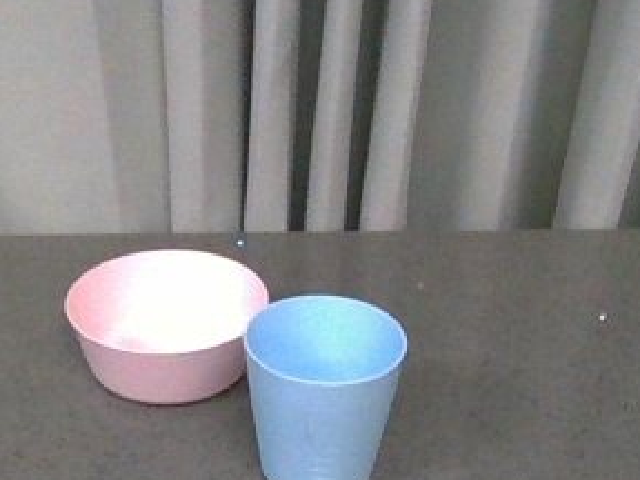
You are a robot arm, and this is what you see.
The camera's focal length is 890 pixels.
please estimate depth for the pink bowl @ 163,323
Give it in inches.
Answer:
around 22.4in
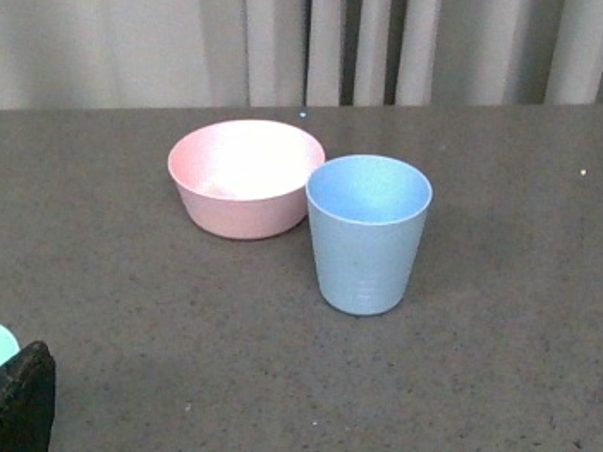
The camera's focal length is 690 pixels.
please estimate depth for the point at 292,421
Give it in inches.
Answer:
around 14.8in
